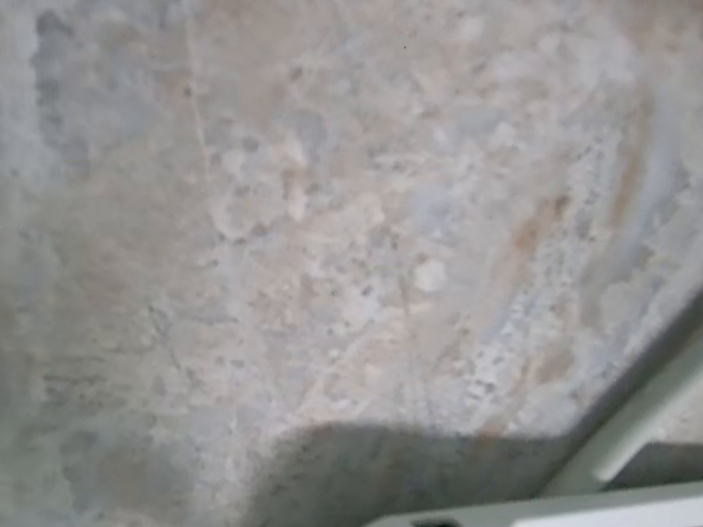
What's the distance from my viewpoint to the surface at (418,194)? 10.0 cm.
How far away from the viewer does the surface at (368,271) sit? 9.7 cm.
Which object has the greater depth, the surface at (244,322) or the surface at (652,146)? The surface at (652,146).
